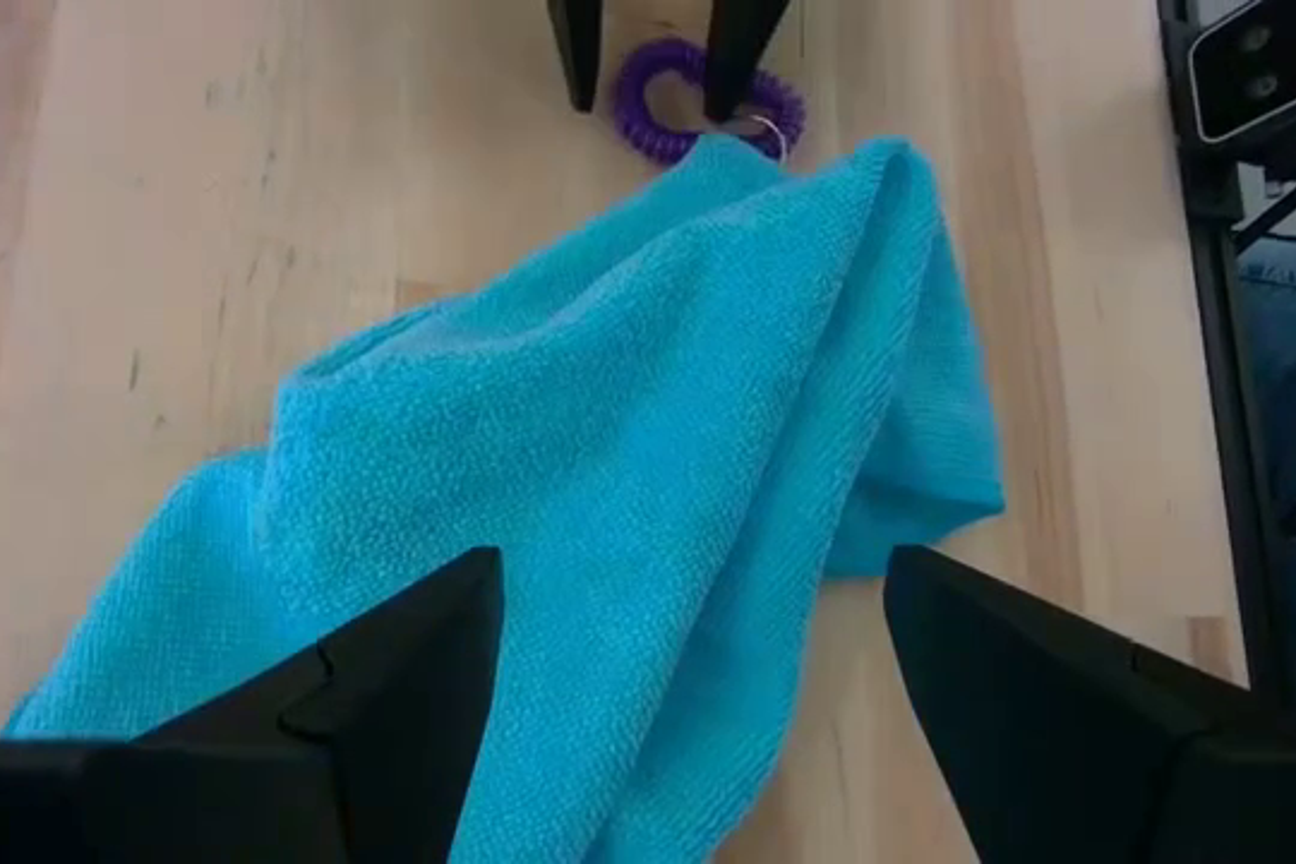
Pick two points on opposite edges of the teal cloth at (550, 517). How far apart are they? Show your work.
Actual span: about 13.7 cm
Endpoints: (342, 344), (790, 717)
Apparent span = sqrt((790 - 342)^2 + (717 - 344)^2) = 583 px
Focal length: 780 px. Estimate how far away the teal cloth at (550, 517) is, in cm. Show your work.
Distance from the camera = focal length * actual span / apparent span = 780 * 13.7 / 583 = 18.3 cm
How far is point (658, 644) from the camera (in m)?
0.16
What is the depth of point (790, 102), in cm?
24.5
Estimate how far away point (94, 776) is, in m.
0.04
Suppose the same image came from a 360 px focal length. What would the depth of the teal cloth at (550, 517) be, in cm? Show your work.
Distance from the camera = focal length * actual span / apparent span = 360 * 13.7 / 583 = 8.5 cm
